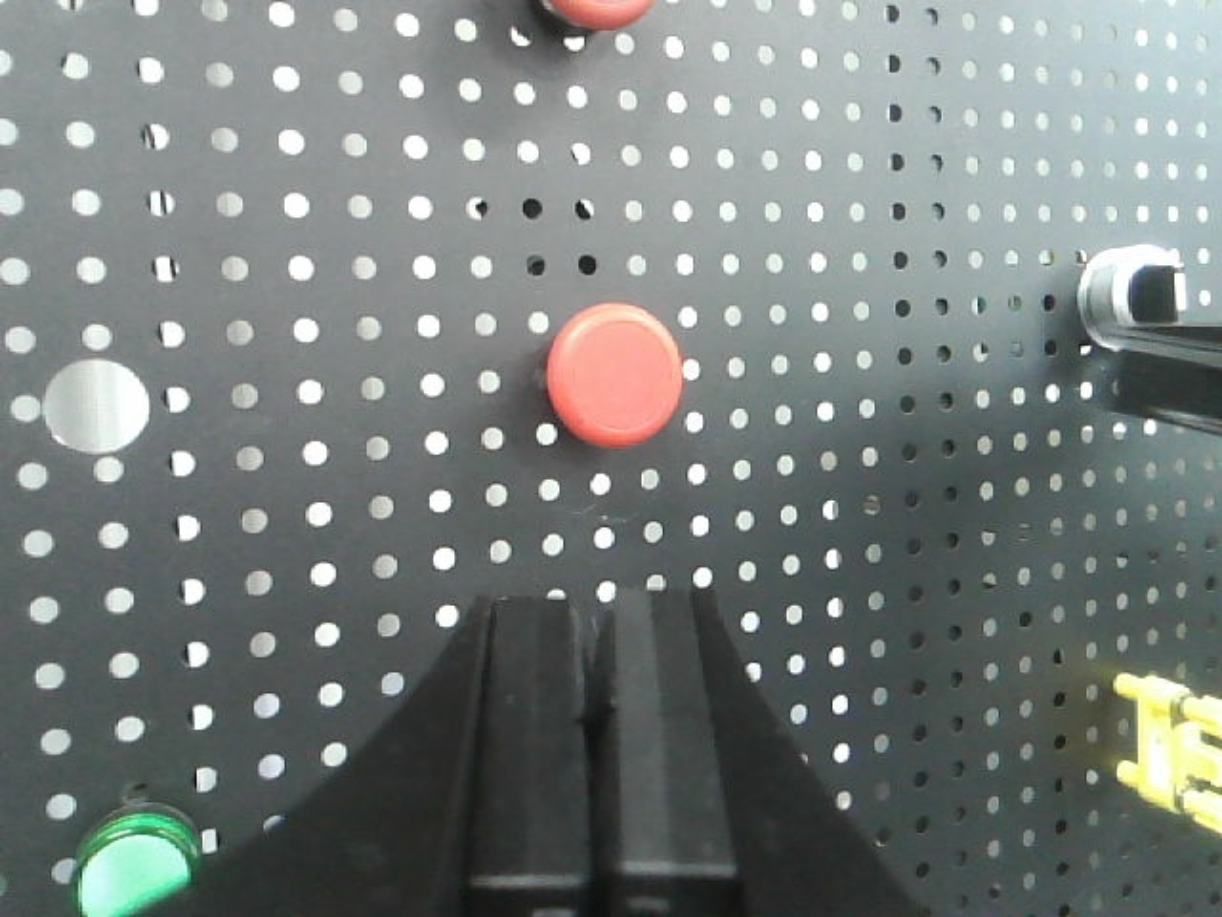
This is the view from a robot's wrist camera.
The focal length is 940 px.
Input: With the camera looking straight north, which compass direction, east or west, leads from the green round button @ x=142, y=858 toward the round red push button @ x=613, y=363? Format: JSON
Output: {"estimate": "east"}
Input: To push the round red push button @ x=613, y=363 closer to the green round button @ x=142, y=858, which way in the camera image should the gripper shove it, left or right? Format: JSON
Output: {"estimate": "left"}
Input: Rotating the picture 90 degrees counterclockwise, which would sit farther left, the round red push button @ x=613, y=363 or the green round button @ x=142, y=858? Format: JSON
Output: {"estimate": "the round red push button"}
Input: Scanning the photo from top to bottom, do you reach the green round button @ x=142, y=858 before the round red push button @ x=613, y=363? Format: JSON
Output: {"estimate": "no"}
